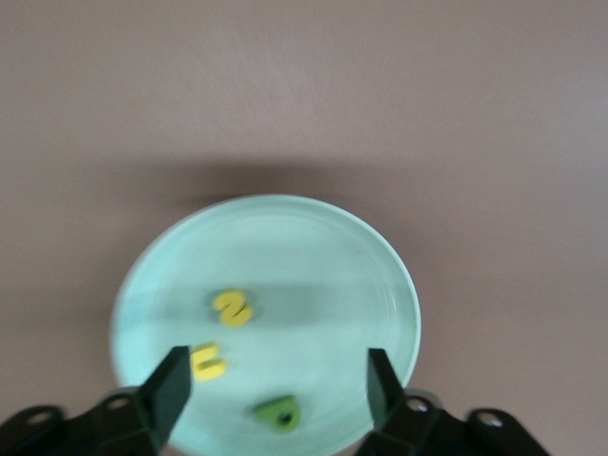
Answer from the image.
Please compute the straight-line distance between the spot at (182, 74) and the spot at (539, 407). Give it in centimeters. 38.9 cm.
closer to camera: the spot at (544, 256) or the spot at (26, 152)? The spot at (26, 152).
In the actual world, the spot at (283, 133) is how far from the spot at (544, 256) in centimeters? 22.3 cm.
